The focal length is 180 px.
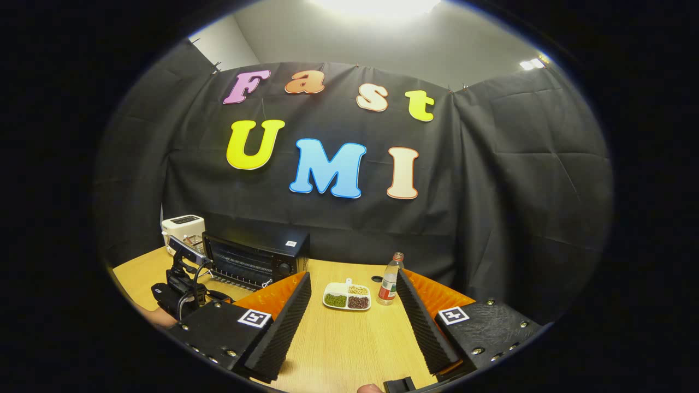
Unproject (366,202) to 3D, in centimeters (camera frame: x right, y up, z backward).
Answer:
(6.6, -0.9, -77.4)

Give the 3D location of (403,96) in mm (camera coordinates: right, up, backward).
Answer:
(291, 656, -779)

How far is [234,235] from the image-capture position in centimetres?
45.8

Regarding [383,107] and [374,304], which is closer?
[374,304]

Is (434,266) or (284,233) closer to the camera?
(284,233)

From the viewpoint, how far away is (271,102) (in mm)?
736

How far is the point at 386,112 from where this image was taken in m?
0.77

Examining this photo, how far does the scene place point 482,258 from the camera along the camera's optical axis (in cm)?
56.2

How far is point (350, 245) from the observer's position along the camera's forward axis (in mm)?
775

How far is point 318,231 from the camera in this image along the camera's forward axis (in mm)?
769

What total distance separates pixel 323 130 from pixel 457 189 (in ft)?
2.45

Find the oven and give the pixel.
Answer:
(253,259)

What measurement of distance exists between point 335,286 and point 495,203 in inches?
29.37

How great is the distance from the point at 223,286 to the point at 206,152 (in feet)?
2.71

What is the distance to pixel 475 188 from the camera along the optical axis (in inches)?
26.16

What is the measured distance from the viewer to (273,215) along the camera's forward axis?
760 mm

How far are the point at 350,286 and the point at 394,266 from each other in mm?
196
